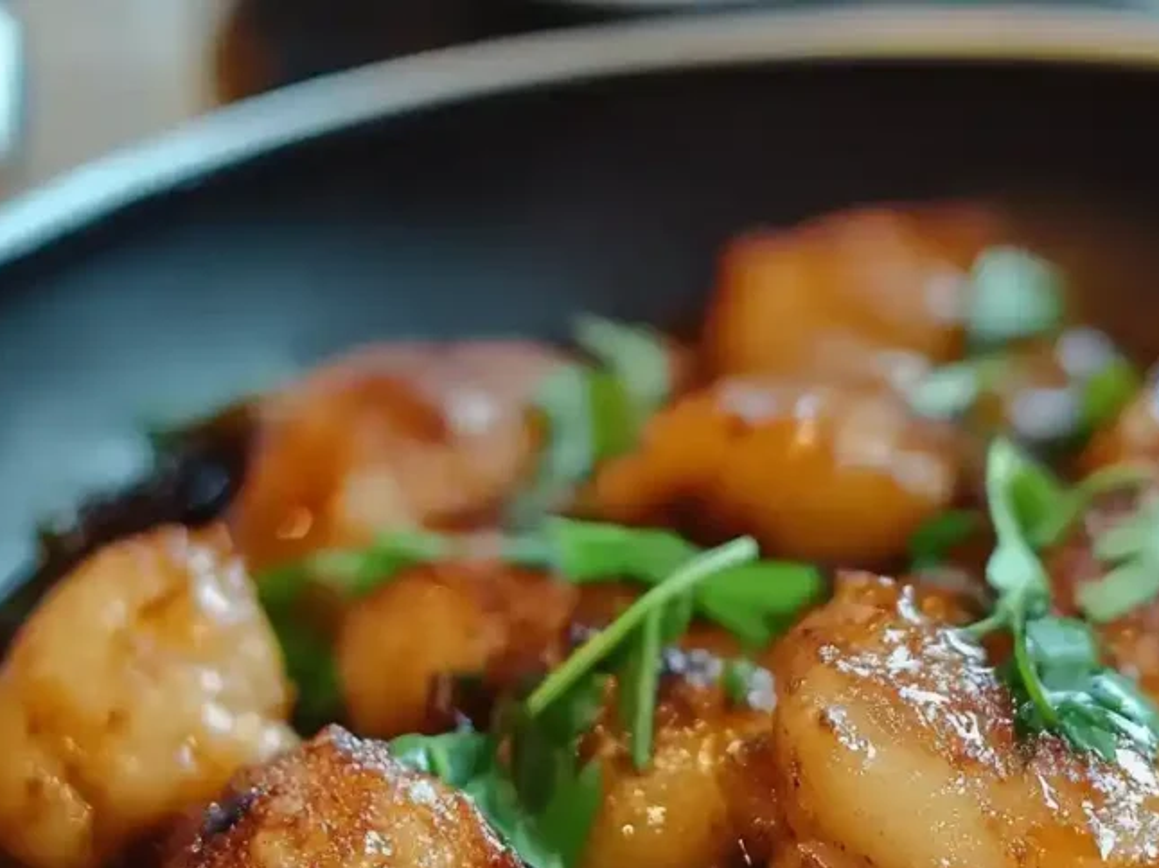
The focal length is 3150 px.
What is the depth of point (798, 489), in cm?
35.7
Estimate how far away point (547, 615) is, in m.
0.344
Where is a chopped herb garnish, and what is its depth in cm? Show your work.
Location: (1052, 638)
Edge pixels: (989, 451), (1105, 757)
Size in pixels = √((1105 - 989)² + (757 - 451)²) = 327 px
Real size ≈ 3.3 cm
Depth = focal length · real size / size in pixels = 3150 · 3.3 / 327 = 31.8 cm
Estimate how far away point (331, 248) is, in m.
0.416
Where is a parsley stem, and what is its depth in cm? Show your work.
Location: (635, 619)
Edge pixels: (525, 705), (753, 540)
Size in pixels = √((753 - 525)² + (705 - 540)²) = 281 px
Real size ≈ 2.9 cm
Depth = focal length · real size / size in pixels = 3150 · 2.9 / 281 = 32.5 cm
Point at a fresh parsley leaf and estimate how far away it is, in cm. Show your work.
Location: (667, 552)
Edge pixels: (545, 532), (807, 606)
Size in pixels = √((807 - 545)² + (606 - 532)²) = 272 px
Real size ≈ 3.0 cm
Depth = focal length · real size / size in pixels = 3150 · 3.0 / 272 = 34.7 cm
